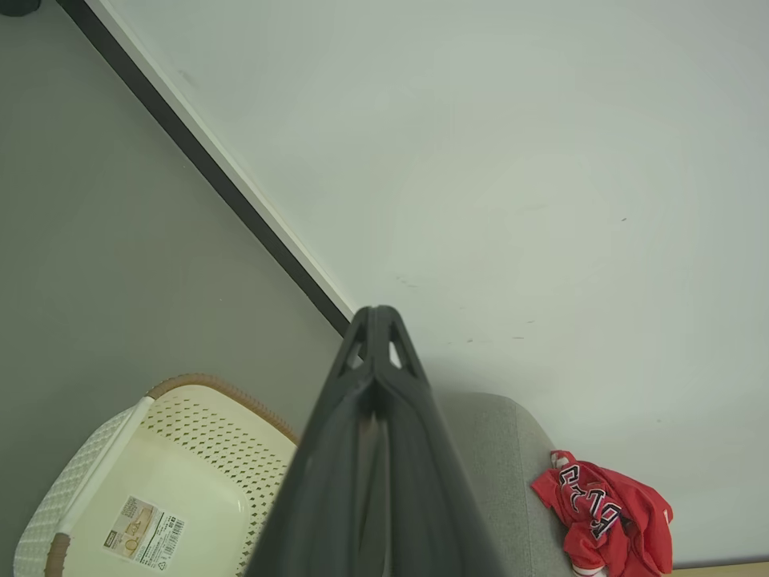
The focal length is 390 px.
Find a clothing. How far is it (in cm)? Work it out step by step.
Location: (607, 509)
Endpoints: (555, 513), (672, 513)
Size in the image = 672 - 555 = 117 px
Real size ≈ 17.7 cm
Distance from the camera = focal length × real size / size in the image = 390 × 17.7 / 117 = 59.0 cm
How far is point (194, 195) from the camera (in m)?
0.644
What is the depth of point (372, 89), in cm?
54.7
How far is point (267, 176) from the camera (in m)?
0.650
